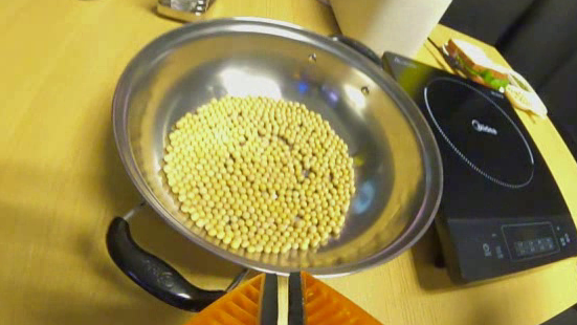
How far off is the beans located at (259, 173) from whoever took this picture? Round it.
around 11 inches
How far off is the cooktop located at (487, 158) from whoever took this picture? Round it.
around 14 inches
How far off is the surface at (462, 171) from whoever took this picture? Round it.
around 13 inches
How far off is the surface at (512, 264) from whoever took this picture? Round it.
around 11 inches
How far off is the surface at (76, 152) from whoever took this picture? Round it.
around 10 inches
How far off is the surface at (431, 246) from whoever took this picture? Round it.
around 12 inches
